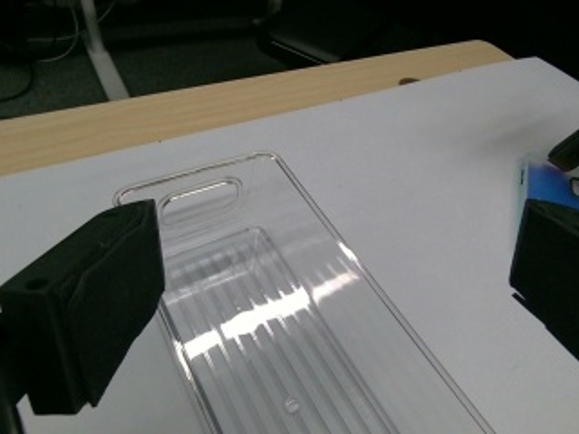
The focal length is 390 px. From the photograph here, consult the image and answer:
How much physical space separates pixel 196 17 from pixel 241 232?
1.840 meters

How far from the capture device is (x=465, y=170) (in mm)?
383

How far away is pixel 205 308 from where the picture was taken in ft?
0.836

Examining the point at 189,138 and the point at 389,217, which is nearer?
the point at 389,217

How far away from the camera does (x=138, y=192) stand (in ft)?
0.735

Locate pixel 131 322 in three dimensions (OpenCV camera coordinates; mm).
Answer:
(-31, 21, 79)

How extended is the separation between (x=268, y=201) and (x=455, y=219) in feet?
0.539

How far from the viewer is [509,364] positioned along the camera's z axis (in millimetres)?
257

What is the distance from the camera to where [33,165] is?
335 mm

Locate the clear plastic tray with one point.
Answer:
[292,317]

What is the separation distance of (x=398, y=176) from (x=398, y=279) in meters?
0.114

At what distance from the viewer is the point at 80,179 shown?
311 millimetres

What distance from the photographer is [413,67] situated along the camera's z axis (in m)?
0.550

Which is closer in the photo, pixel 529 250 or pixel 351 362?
pixel 529 250

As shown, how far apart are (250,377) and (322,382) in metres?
0.043

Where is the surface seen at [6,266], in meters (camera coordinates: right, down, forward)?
(-0.178, 0.031, 0.257)

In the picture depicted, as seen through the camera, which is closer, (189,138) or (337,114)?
(189,138)

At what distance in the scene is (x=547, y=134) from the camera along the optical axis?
449 millimetres
